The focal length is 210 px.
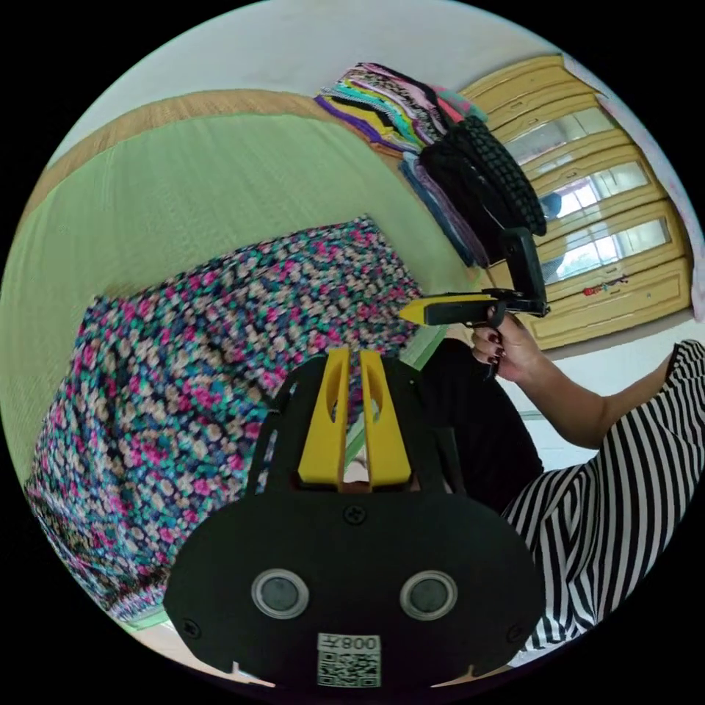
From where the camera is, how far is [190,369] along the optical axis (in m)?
0.172

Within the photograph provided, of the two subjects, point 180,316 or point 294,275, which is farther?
point 294,275

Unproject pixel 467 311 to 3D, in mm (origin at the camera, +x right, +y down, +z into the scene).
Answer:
(112, -47, 187)

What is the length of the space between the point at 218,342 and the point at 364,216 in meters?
0.345

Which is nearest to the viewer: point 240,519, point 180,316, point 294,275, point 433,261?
point 240,519

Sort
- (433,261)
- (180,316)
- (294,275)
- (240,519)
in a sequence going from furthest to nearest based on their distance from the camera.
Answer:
(433,261), (294,275), (180,316), (240,519)

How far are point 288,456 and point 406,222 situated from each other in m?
0.533

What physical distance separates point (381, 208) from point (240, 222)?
309mm

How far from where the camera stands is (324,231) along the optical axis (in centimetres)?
29.0

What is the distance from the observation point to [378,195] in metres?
0.396

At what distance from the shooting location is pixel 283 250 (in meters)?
0.250

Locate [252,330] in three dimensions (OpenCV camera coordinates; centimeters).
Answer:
(-11.5, -3.1, 21.3)

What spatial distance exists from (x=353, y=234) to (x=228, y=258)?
0.684 ft

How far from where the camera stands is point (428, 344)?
1.180 feet

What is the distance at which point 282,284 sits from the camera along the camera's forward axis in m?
0.240

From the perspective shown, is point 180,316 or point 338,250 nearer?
point 180,316

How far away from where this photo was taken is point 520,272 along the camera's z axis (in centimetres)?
18.9

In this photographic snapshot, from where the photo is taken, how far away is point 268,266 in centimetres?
23.4

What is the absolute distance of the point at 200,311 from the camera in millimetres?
185

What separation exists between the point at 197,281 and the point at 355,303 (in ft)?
0.683

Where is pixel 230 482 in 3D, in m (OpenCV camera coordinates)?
(-0.130, 0.127, 0.169)

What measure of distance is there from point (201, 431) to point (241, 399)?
55mm

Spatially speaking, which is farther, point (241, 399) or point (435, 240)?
point (435, 240)
